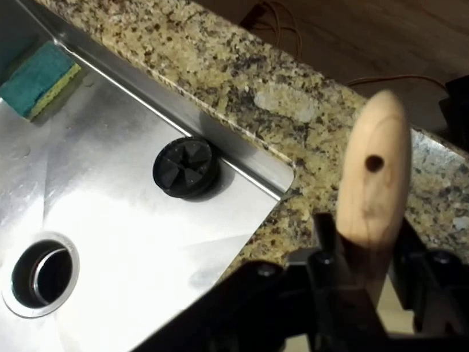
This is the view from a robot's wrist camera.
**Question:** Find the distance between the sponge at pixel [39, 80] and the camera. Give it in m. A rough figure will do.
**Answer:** roughly 0.62m

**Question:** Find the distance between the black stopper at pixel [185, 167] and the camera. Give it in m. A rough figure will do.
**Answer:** roughly 0.53m

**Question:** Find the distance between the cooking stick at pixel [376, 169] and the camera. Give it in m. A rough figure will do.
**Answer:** roughly 0.14m

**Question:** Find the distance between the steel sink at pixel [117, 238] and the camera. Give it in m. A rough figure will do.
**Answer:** roughly 0.56m

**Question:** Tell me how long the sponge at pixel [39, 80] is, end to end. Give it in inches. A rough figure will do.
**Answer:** roughly 4in

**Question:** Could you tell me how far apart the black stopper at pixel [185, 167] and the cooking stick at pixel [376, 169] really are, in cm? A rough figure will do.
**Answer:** roughly 43cm

